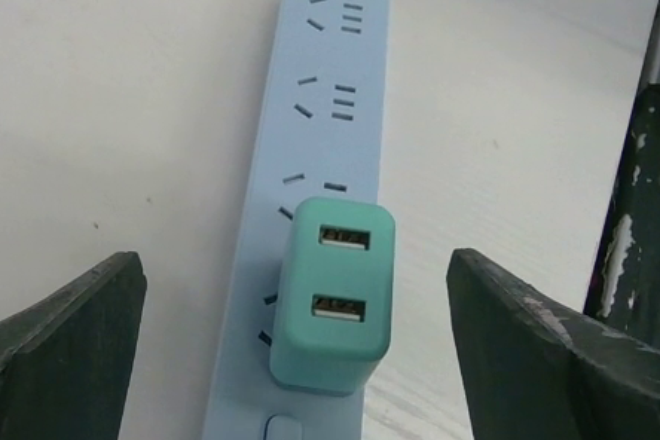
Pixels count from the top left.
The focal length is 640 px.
For the teal plug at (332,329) versus the light-blue power strip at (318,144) in the camera frame, the vertical direction is down.
the depth move for the teal plug to reach the light-blue power strip, relative to the camera, is farther
